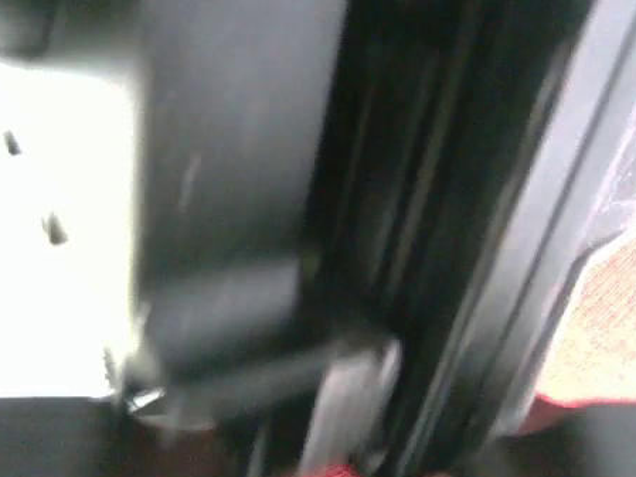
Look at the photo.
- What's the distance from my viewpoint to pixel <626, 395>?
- ~6.9 inches
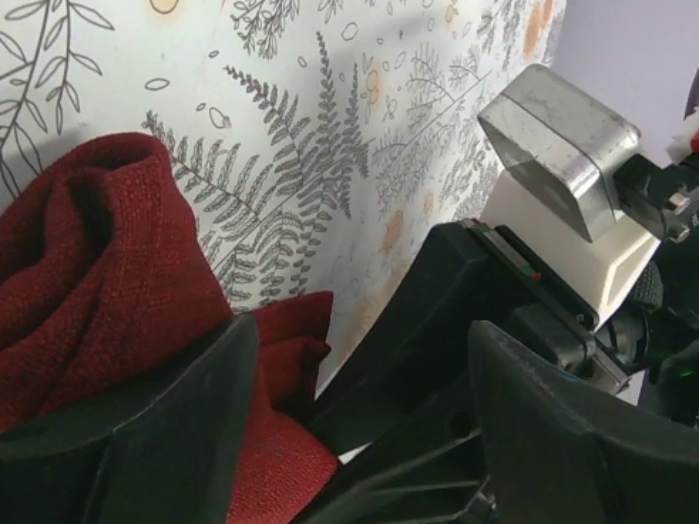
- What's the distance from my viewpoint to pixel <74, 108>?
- ~4.4 inches
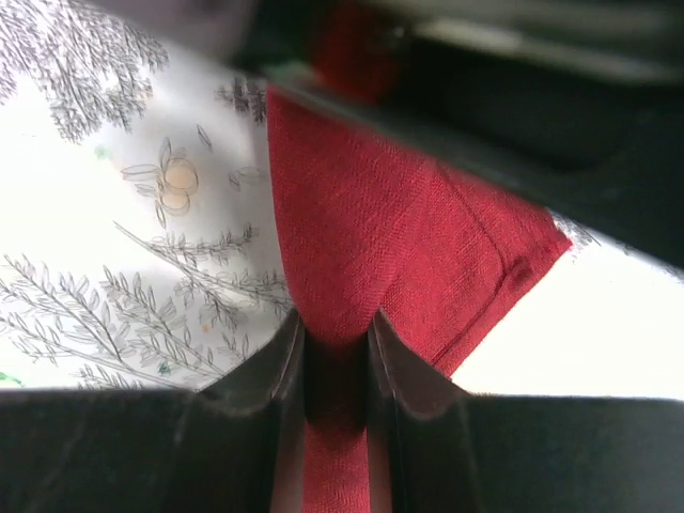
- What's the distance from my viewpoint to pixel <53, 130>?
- ~4.6 inches
